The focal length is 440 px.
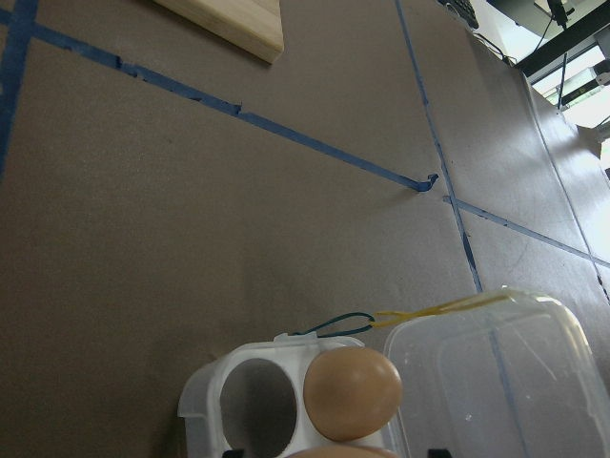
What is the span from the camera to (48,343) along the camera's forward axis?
0.582 feet

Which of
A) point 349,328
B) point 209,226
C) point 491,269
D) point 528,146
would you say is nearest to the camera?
point 209,226

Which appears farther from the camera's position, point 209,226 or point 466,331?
point 209,226

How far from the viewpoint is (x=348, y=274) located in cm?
31.4

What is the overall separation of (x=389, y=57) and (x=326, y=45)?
0.116 meters

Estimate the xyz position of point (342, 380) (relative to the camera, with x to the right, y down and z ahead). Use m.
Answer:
(0.017, 0.069, 0.207)

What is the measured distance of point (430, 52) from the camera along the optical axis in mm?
611

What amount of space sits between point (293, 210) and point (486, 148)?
1.338 ft

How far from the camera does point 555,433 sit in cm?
18.4

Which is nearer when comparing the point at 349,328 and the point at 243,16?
the point at 349,328

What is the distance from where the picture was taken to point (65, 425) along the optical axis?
0.559 feet

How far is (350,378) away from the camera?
0.206 meters

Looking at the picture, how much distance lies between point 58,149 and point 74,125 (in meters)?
0.018

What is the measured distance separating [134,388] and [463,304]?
0.494ft

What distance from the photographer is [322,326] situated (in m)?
0.278

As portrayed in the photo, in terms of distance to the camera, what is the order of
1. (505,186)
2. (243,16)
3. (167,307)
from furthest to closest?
(505,186), (243,16), (167,307)

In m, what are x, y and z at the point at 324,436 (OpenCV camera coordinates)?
(0.009, 0.097, 0.210)

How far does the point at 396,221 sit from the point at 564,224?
0.462m

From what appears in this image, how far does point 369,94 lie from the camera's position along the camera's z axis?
1.452ft

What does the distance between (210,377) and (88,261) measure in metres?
0.076

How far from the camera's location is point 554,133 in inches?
35.90

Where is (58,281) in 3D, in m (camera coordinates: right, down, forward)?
(-0.105, 0.021, 0.189)

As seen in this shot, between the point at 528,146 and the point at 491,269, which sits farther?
the point at 528,146
